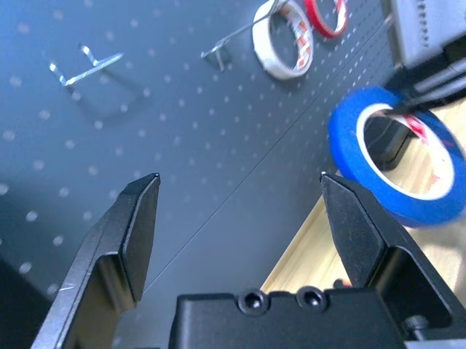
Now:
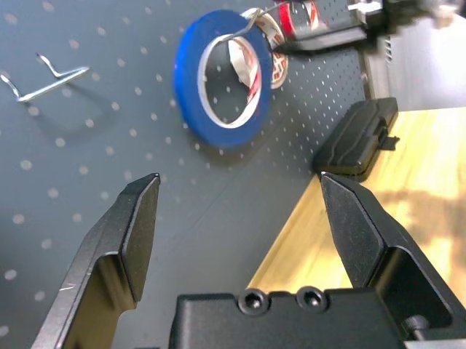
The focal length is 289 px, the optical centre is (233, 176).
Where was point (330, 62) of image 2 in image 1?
[359, 49]
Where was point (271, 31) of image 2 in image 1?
[296, 18]
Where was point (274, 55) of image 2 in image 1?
[299, 43]
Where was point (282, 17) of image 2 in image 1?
[307, 5]
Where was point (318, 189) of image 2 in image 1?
hidden
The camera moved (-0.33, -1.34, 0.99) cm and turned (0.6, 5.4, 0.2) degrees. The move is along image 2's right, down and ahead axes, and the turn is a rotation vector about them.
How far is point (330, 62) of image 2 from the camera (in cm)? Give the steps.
In image 1: (359, 49)
Lens distortion: small
Without the rotation = (359, 49) rotated by (-0.6, -5.4, -0.2) degrees = (327, 57)
Parallax in y = 57 - 62 = -5 px, too small to triangulate
Depth ≈ 54.5 cm
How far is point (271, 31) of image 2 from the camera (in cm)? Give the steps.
In image 1: (296, 18)
Lens distortion: small
Without the rotation = (296, 18) rotated by (-0.6, -5.4, -0.2) degrees = (267, 24)
Parallax in y = 24 - 31 = -7 px, too small to triangulate
Depth ≈ 35.3 cm
